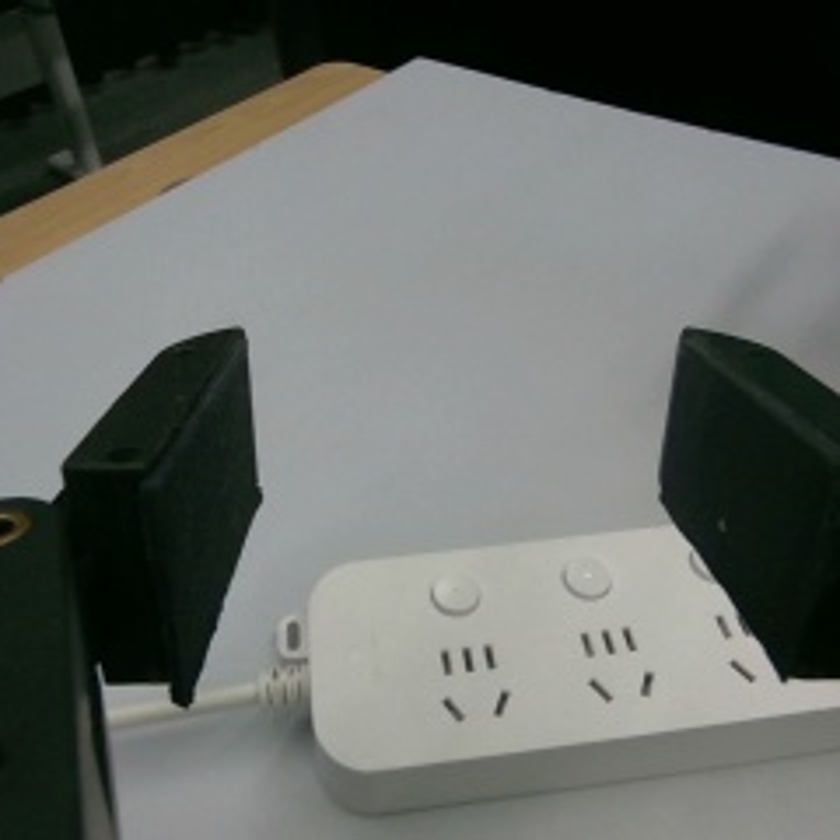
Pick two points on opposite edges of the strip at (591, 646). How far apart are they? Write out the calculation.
Real span ≈ 7.3 cm
Edges: (578, 537), (608, 780)
Apparent span = √((608 - 578)² + (780 - 537)²) = 245 px
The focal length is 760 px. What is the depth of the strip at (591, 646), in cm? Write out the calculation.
Distance from the camera = focal length · real span / apparent span = 760 · 7.3 / 245 = 22.6 cm
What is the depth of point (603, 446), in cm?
32.5
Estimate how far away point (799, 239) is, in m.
0.440
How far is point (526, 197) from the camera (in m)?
0.479
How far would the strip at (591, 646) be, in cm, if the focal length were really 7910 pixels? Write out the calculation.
Distance from the camera = focal length · real span / apparent span = 7910 · 7.3 / 245 = 235.7 cm
